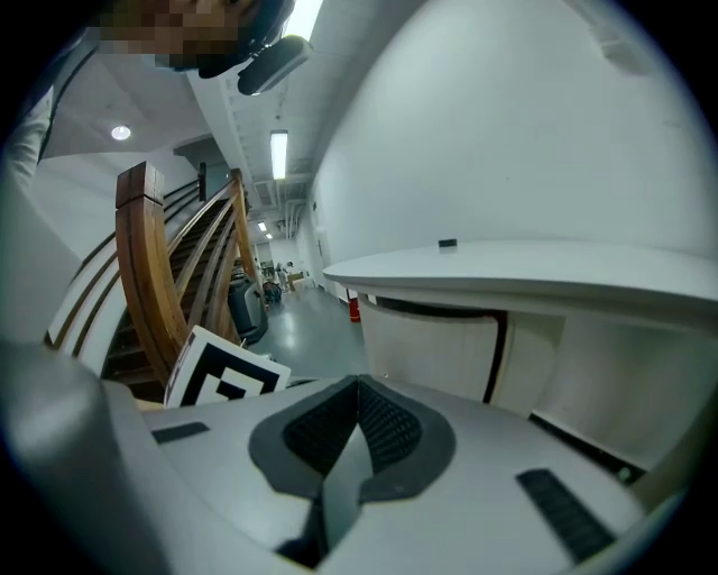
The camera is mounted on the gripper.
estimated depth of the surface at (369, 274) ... 0.5 feet
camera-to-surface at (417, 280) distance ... 0.4 feet
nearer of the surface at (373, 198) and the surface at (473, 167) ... the surface at (473, 167)
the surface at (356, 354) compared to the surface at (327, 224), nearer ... the surface at (356, 354)
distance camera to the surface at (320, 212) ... 8.8 feet
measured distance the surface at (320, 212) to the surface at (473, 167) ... 8.4 feet
